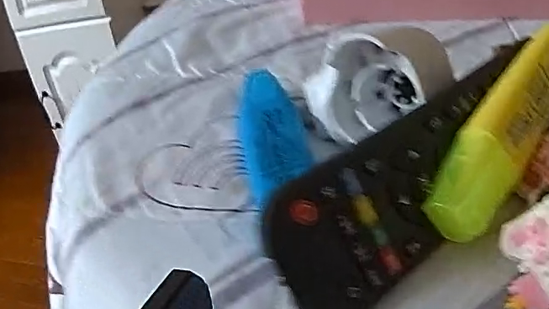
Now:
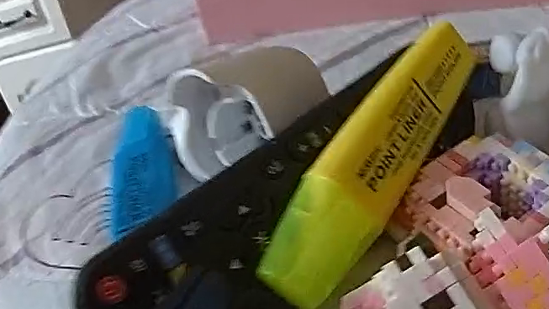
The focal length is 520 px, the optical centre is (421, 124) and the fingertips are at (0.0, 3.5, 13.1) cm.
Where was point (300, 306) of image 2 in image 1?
[455, 237]
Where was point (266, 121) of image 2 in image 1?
[417, 86]
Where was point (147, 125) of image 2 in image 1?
[274, 87]
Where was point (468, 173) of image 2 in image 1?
out of view
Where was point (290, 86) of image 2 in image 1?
[429, 60]
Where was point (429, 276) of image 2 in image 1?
out of view
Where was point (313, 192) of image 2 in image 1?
[473, 142]
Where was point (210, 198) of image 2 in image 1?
[383, 142]
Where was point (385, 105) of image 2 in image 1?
[521, 81]
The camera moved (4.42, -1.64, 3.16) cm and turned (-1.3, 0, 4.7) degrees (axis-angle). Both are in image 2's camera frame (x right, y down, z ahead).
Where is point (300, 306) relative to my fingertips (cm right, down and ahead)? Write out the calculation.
Same point in image 1: (455, 237)
Lens distortion: noticeable, but triangulation still works here
Corrected for the turn = (455, 237) rotated by (1.3, 0, -4.7) degrees = (463, 222)
Parallax in x = 463 − 300 = 163 px
Pixels from centre = 463 − 421 = 42 px
Depth = (focal length × move right − pixels from centre × move ahead) / parallax = (520 × 4.42 − 42 × 3.16) / 163 = (2298.4 − 132.72) / 163 = 2165.68 / 163 = 13.3 cm
Right of the camera ≈ -3.3 cm
Down from the camera ≈ 5.0 cm
From the fingertips = (right, down, depth) − fingertips = (-3.3, 5.0, 13.3) − (0.0, 3.5, 13.1) = (-3.3, 1.5, 0.2) cm
If I closed now, would that point be between the fingertips? maybe
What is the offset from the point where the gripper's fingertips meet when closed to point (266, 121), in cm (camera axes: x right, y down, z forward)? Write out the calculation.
Same point in image 1: (417, 86)
Lens distortion: small
Corrected for the turn = (417, 86) rotated by (1.3, 0, -4.7) degrees = (413, 75)
Parallax in x = 413 − 266 = 147 px
Pixels from centre = 413 − 421 = -8 px
Depth = (focal length × move right − pixels from centre × move ahead) / parallax = (520 × 4.42 − (-8) × 3.16) / 147 = (2298.4 − (-25.28)) / 147 = 2323.68 / 147 = 15.8 cm
Right of the camera ≈ -4.9 cm
Down from the camera ≈ -0.1 cm
From the fingertips = (right, down, depth) − fingertips = (-4.9, -0.1, 15.8) − (0.0, 3.5, 13.1) = (-4.9, -3.6, 2.7) cm
If I closed now, would that point be between the fingertips? no
